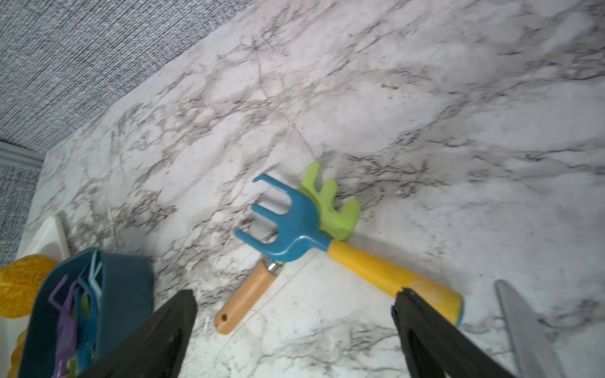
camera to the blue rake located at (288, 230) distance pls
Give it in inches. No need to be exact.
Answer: That's 8 inches.
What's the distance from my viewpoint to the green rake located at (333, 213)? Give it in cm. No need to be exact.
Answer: 22 centimeters.
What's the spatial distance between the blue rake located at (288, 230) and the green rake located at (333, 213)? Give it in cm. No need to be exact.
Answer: My estimate is 5 centimeters.
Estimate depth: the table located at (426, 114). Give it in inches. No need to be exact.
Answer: I'd say 8 inches.
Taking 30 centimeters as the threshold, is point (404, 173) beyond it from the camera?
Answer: No.
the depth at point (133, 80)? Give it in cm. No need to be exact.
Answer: It's roughly 47 centimeters from the lens.
